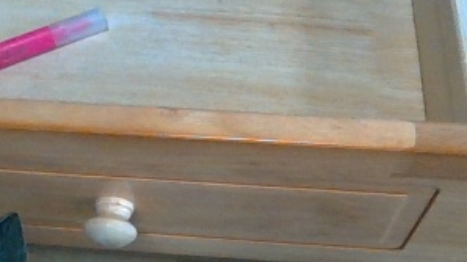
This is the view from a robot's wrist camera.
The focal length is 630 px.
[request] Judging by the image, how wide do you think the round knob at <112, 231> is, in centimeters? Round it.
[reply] about 2 cm
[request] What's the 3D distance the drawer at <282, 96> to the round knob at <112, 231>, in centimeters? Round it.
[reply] about 14 cm
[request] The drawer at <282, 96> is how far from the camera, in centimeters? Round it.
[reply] about 38 cm
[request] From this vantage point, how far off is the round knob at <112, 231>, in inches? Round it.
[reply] about 11 in
